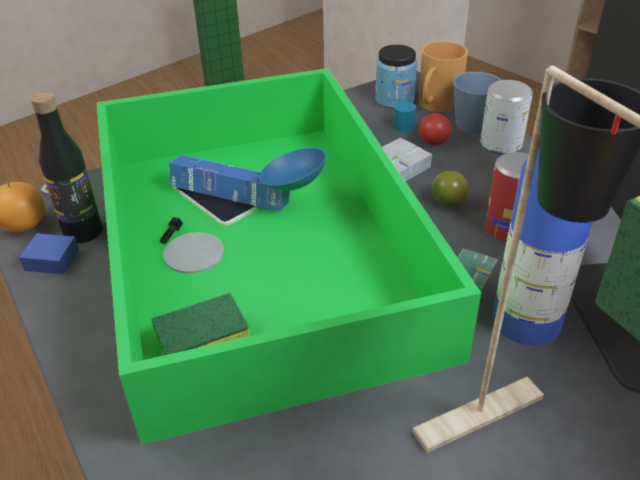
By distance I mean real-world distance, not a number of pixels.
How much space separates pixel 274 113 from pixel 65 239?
431mm

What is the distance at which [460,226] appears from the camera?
3.480 ft

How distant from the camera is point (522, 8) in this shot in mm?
3244

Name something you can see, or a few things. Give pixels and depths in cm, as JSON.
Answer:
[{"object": "cylinder", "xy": [404, 117], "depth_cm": 125.9}, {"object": "box", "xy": [225, 182], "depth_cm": 108.7}]

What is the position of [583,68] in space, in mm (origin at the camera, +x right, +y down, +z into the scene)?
(948, -617, 2477)

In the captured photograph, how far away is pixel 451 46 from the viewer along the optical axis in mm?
1331

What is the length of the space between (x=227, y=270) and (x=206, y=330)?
156 millimetres

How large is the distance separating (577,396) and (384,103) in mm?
721

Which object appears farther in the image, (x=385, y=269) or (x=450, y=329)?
(x=385, y=269)

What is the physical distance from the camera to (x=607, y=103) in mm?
474

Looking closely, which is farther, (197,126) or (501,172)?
(197,126)

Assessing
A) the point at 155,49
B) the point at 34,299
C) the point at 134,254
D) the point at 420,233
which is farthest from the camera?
the point at 155,49

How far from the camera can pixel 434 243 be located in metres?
0.850

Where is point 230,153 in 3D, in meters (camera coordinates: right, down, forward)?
(-0.160, -0.155, 1.230)

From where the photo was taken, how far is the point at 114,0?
10.603ft

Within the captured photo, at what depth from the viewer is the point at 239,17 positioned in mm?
3770

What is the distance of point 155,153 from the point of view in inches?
47.83

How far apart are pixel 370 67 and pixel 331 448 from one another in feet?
7.926
